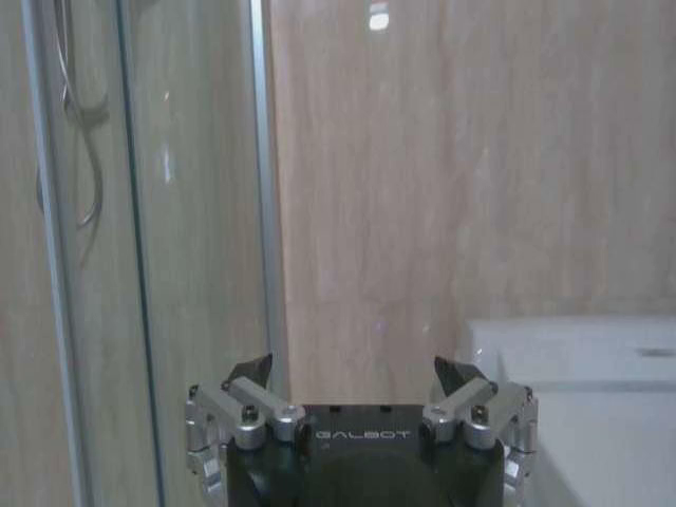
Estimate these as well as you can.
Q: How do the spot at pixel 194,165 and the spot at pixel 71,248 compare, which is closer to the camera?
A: the spot at pixel 71,248
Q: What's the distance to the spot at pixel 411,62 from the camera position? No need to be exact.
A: 69 cm
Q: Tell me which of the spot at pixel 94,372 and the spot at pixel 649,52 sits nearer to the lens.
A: the spot at pixel 94,372
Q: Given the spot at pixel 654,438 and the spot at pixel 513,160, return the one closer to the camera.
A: the spot at pixel 654,438
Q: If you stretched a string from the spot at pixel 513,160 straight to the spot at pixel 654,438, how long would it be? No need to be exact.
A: 45 cm
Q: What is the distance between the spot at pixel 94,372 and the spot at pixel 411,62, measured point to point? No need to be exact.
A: 65 cm
